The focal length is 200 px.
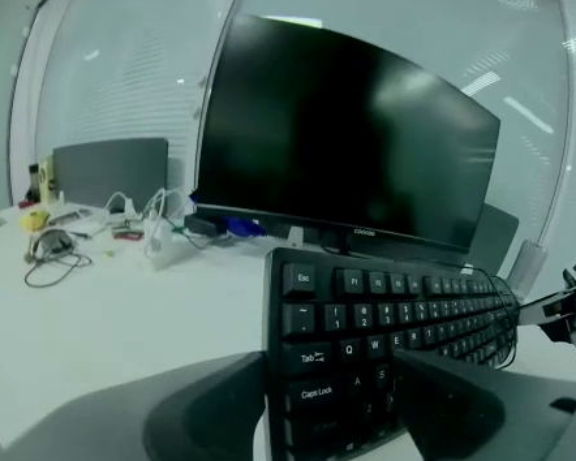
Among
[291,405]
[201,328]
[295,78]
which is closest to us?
[291,405]

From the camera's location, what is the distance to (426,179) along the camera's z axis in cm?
32.6

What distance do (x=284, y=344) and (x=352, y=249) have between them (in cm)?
46.9

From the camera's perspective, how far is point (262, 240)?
555 mm

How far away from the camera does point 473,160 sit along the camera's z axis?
0.311m

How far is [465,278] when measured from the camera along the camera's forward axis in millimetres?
120

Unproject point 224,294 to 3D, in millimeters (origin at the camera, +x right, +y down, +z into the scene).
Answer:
(-102, 99, 302)

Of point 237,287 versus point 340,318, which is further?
point 237,287

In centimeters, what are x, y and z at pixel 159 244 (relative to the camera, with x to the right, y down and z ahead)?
(-22.7, 1.9, 33.1)

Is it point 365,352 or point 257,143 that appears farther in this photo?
point 257,143

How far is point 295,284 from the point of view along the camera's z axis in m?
0.095

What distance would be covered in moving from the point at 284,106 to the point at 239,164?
0.119 metres

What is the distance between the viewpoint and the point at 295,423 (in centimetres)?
6.8

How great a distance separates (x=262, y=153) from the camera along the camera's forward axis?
12.62 inches

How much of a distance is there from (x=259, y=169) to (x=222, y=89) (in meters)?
0.149

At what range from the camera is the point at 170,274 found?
1.107 ft

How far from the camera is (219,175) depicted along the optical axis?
328 mm

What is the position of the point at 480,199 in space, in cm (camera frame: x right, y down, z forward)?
(44.4, -9.0, 33.2)

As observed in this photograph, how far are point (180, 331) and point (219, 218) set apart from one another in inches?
11.00

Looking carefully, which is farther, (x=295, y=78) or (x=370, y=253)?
(x=370, y=253)

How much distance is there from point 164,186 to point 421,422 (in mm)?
719

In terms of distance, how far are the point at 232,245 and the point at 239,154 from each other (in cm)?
24.4

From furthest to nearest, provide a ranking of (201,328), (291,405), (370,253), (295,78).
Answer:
1. (370,253)
2. (295,78)
3. (201,328)
4. (291,405)
